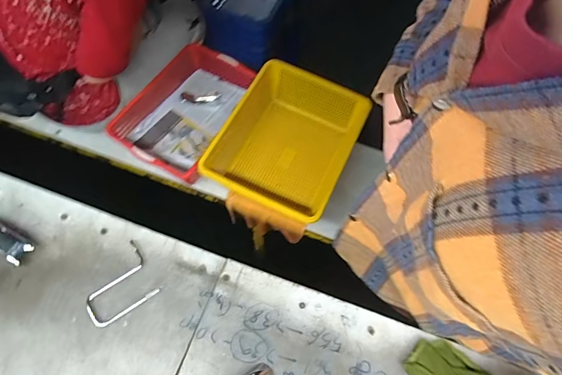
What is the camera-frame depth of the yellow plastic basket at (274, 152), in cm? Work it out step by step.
Opposite edges: (313, 74), (255, 201)
Real span across the line of sight: about 36.2 cm
Apparent span = sqrt((313 - 255)^2 + (201 - 74)^2) = 140 px
Focal length: about 360 px
Distance from the camera = focal length * real span / apparent span = 360 * 36.2 / 140 = 93.1 cm
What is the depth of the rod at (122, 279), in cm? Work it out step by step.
Opposite edges: (85, 301), (145, 261)
Real span across the line of sight: about 9.8 cm
Apparent span = sqrt((145 - 85)^2 + (301 - 261)^2) = 72 px
Distance from the camera = focal length * real span / apparent span = 360 * 9.8 / 72 = 49.0 cm
